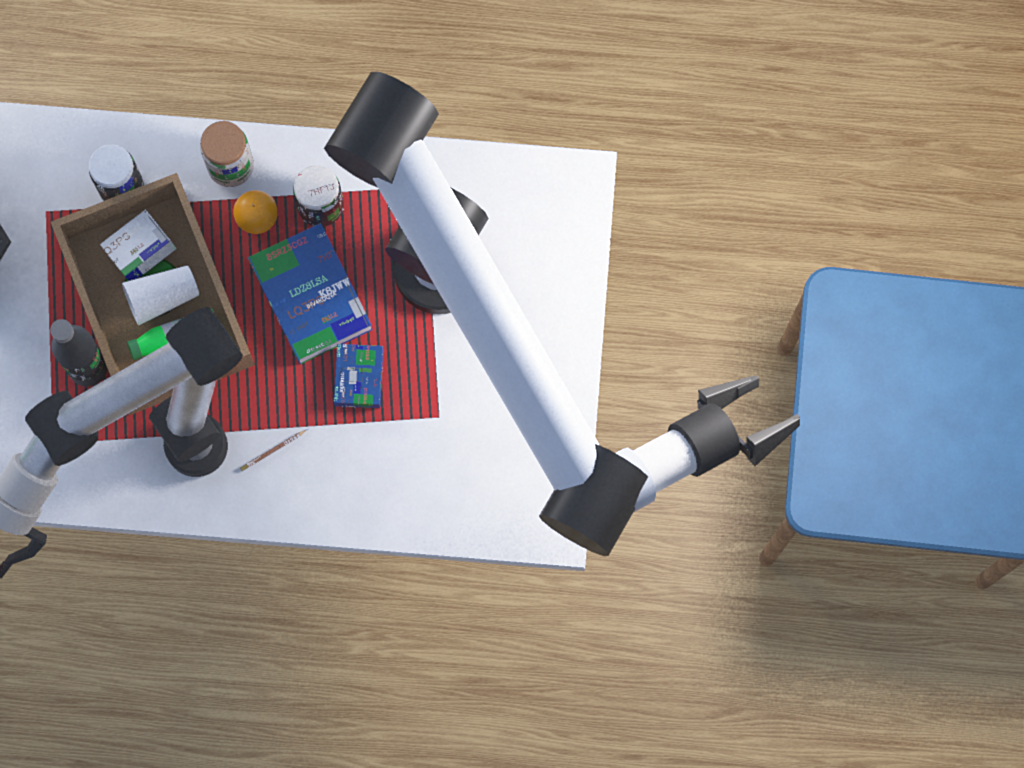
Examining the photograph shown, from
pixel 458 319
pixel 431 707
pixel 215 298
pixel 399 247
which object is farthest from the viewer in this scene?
pixel 431 707

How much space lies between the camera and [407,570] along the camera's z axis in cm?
430.2

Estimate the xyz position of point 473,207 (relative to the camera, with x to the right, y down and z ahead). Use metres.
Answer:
(-0.055, -0.250, 3.478)

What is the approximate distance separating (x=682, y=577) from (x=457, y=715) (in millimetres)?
461

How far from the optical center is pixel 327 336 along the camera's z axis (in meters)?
3.651

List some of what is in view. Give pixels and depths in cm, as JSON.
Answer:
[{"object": "book", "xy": [310, 293], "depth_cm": 366.5}, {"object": "pencil", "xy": [272, 450], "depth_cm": 363.7}]

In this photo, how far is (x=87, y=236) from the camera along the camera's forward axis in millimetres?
3710

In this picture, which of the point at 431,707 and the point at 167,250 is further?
the point at 431,707

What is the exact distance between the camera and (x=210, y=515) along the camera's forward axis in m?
3.621

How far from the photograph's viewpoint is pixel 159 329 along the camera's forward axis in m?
3.625

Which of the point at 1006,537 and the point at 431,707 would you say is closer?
the point at 1006,537

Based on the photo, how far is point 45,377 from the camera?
3665 millimetres

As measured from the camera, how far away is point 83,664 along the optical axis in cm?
426.2

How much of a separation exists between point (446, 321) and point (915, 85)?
125.6 centimetres

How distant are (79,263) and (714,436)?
1.050 m

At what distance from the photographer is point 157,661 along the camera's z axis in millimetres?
4264

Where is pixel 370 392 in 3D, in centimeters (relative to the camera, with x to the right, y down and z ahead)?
(-20.9, 1.3, 363.5)

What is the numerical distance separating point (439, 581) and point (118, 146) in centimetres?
106.8
